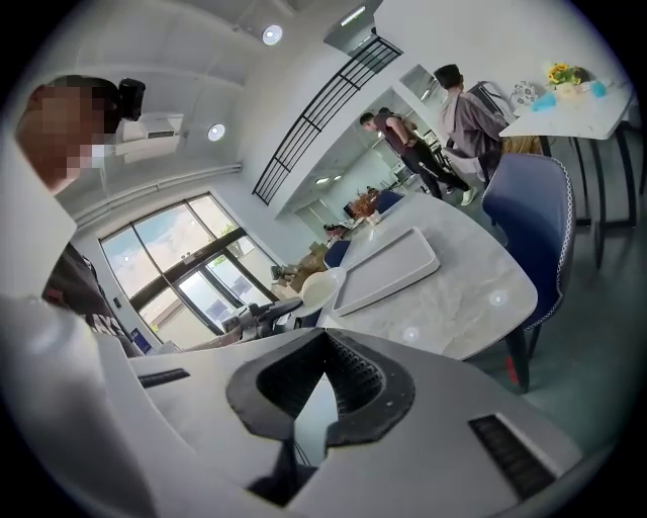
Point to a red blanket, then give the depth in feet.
Not in frame
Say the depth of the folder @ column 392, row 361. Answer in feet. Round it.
Can't see any folder
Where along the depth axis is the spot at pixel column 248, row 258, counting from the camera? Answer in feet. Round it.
13
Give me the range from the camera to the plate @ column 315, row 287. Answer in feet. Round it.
1
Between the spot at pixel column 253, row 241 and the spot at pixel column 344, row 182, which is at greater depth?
spot at pixel column 344, row 182
